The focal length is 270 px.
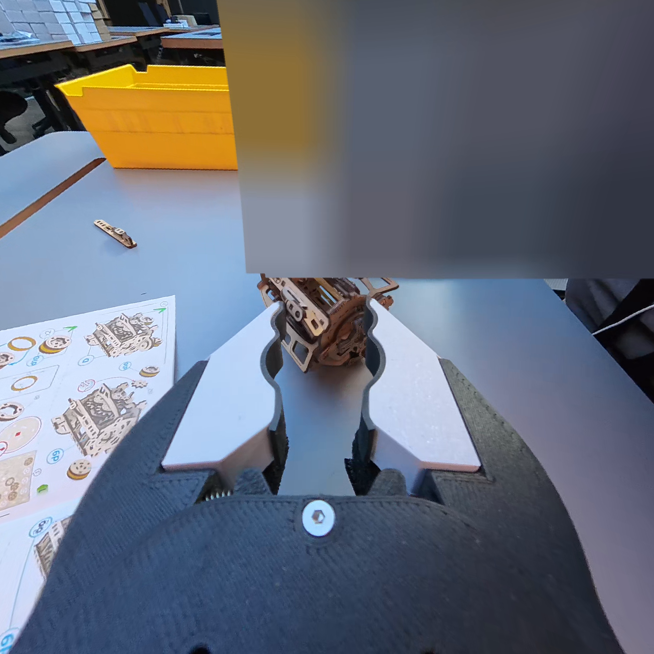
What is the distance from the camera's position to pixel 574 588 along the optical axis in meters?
0.045

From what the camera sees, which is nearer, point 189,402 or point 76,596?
point 76,596

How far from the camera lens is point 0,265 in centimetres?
27.4

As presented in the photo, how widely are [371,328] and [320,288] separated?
0.220ft

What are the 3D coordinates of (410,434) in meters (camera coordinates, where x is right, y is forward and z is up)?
(0.021, 0.069, -0.027)

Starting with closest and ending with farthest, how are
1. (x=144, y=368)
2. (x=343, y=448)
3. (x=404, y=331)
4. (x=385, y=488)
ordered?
(x=385, y=488) < (x=404, y=331) < (x=343, y=448) < (x=144, y=368)

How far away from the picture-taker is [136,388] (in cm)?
18.4

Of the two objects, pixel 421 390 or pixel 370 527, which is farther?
pixel 421 390

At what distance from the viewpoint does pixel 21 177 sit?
0.410 meters

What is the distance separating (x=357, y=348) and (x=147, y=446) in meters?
0.126

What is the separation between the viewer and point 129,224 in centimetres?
33.1

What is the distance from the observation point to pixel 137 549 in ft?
0.153

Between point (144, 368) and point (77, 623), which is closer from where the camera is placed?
point (77, 623)

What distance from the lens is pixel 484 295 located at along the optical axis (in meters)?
0.262

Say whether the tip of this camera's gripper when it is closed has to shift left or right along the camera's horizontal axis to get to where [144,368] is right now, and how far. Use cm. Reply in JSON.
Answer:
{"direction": "left", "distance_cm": 12.9}

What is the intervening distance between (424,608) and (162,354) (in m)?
0.216

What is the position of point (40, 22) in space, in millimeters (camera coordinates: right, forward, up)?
(-1979, 1893, 2102)

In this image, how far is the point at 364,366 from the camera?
0.677ft

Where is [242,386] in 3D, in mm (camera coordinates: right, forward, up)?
(-26, 83, -18)

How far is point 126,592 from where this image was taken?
1.65 inches

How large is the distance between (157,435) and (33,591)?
12.8 centimetres

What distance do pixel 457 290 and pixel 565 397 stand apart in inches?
4.72

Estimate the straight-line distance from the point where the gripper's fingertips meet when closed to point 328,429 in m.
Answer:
0.082

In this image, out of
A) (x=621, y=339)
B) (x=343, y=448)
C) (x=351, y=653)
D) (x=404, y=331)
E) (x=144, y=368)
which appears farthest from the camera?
(x=621, y=339)

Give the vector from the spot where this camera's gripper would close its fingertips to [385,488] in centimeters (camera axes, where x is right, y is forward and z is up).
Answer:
(1.3, -9.5, -4.8)

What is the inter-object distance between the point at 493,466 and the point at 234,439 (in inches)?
2.39

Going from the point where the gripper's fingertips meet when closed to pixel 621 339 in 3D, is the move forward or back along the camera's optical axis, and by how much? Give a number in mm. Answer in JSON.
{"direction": "forward", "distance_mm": 66}
